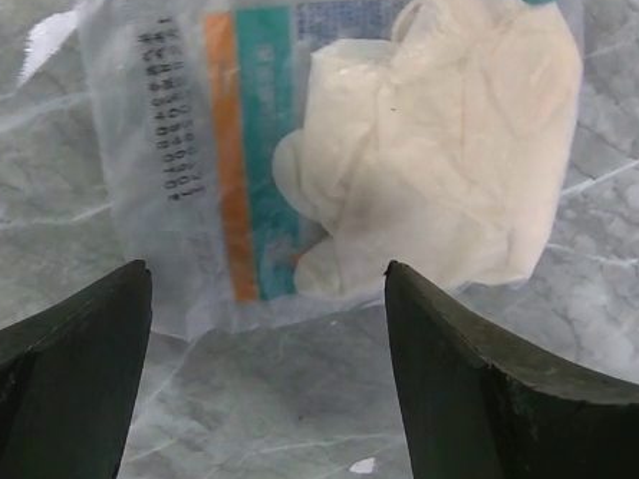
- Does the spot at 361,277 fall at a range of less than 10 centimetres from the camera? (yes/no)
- No
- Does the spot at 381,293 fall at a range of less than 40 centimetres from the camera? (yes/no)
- Yes
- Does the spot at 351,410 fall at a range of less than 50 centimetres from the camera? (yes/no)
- Yes
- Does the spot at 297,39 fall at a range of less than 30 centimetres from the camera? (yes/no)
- Yes
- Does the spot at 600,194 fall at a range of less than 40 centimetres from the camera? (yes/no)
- Yes
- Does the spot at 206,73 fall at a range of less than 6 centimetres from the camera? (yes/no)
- No
